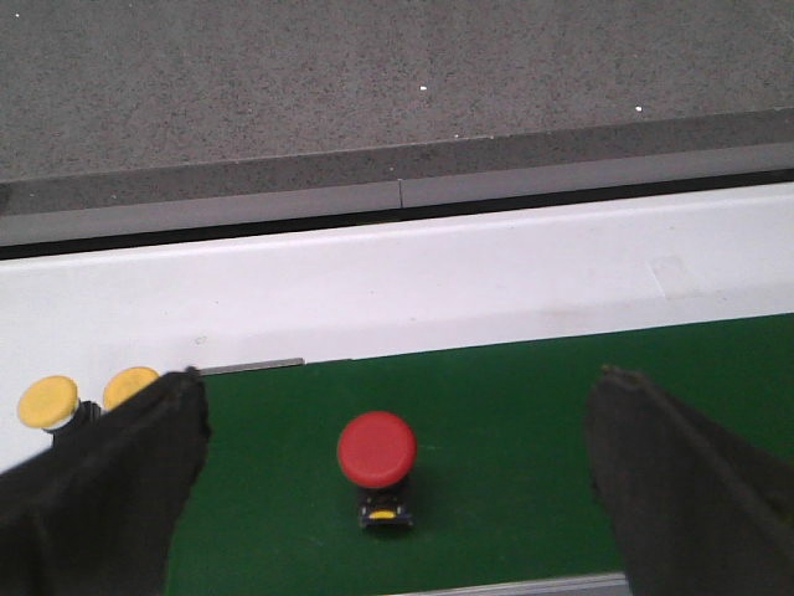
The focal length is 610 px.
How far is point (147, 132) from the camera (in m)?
0.545
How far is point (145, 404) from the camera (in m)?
0.094
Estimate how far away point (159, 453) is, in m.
0.092
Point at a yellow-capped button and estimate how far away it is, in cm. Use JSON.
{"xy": [47, 402], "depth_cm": 40.4}
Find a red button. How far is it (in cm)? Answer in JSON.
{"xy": [376, 450], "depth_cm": 30.7}
